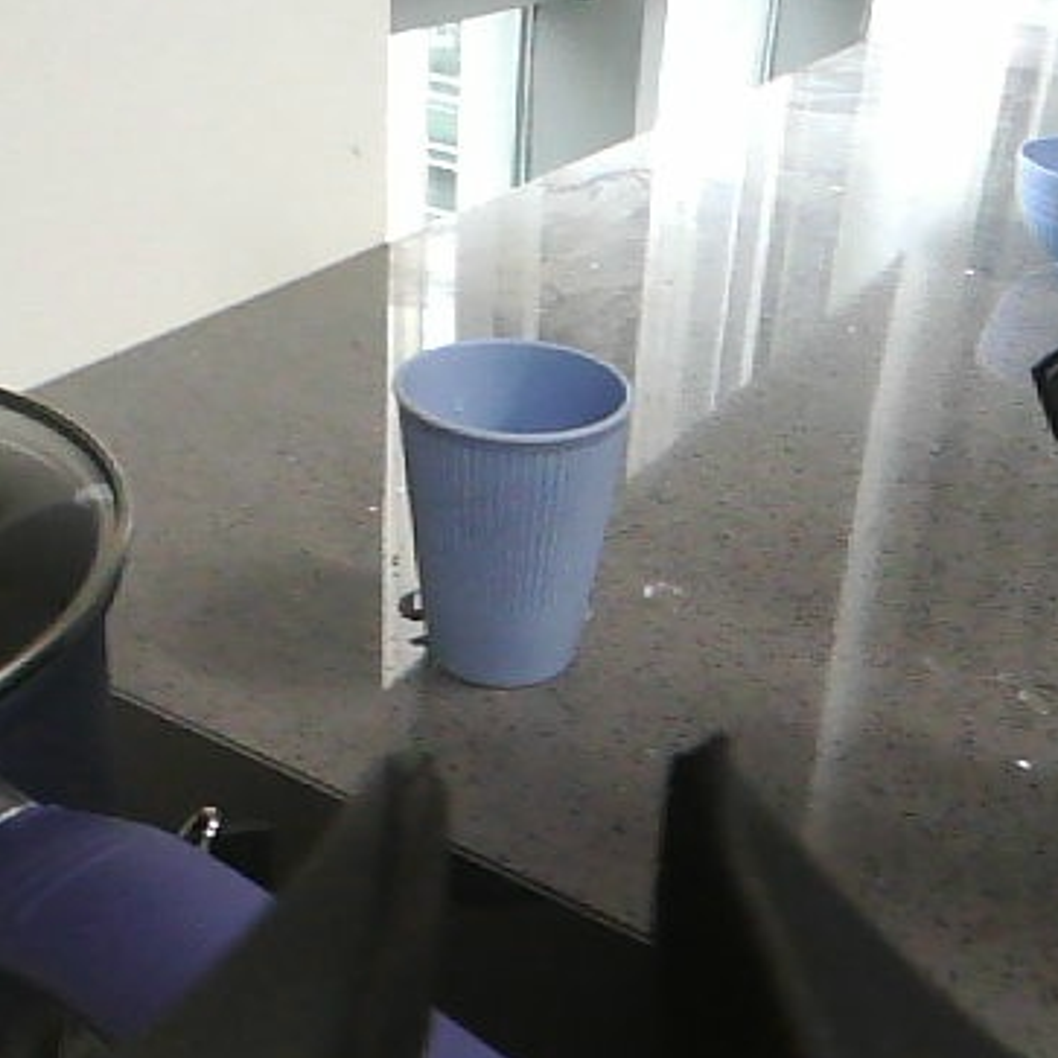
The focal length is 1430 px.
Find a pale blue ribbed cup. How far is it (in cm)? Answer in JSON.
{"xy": [514, 555], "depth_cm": 48.5}
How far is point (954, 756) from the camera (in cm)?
50.9
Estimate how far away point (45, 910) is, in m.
0.21
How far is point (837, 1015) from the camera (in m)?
0.09
